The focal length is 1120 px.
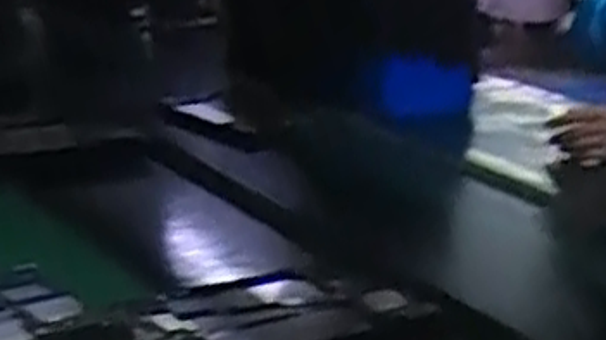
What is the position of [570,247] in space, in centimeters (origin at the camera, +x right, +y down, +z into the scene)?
(34.7, 10.1, 144.3)

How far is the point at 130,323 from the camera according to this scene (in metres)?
0.87

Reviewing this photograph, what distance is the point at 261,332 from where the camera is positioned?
92.3cm

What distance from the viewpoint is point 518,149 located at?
1604 mm

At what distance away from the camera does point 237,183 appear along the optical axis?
1436 millimetres

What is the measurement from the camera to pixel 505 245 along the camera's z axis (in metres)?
1.50

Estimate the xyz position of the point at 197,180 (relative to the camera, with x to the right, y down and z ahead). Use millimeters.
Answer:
(-134, 14, 1428)

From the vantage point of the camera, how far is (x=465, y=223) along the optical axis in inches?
61.79

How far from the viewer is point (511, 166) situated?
1.54 meters

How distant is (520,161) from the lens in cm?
159.4

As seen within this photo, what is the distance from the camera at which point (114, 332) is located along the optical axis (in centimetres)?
86.2
